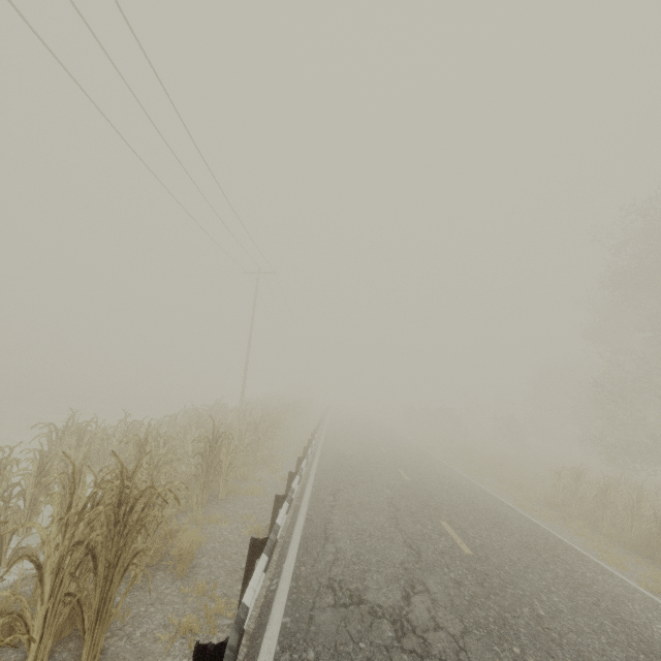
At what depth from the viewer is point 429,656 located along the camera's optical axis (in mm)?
3959

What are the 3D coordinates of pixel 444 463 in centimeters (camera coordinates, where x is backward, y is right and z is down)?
(-1880, 649, 755)

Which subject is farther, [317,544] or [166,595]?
[317,544]

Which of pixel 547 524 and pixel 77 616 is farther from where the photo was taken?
pixel 547 524

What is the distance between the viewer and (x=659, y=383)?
17578 mm

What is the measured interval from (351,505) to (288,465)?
4.88 m

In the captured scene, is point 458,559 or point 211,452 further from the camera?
point 211,452

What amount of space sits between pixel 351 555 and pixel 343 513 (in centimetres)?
209

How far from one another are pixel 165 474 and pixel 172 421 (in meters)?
5.21

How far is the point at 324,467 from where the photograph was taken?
13047 millimetres

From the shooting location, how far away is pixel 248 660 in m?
3.70

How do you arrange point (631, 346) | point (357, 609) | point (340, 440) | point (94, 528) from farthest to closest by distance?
point (631, 346) > point (340, 440) > point (357, 609) > point (94, 528)

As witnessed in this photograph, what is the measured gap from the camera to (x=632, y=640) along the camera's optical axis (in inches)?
193

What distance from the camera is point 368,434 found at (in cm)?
2595

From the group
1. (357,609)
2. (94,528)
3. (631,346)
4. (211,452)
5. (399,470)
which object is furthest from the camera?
(631,346)

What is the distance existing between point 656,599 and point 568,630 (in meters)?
3.51

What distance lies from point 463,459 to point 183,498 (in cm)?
1879

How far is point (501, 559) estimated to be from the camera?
695 centimetres

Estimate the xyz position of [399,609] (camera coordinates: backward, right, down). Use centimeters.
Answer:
(-476, 99, 403)

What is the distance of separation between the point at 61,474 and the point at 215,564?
284cm

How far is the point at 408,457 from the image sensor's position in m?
18.2
